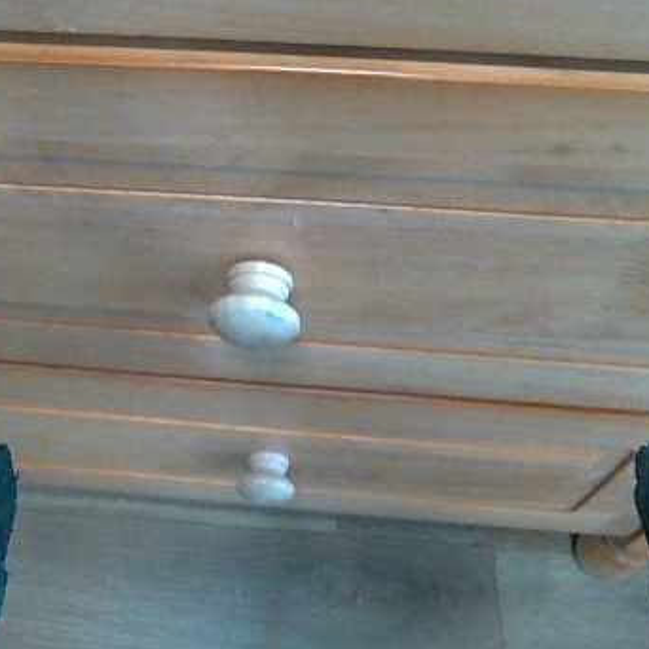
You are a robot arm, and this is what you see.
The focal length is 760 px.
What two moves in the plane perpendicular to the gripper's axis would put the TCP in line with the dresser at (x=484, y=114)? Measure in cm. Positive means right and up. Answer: [4.0, 2.4]
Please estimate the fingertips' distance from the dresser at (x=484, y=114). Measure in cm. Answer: 9.0
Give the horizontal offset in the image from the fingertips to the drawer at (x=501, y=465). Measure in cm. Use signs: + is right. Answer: 9.5
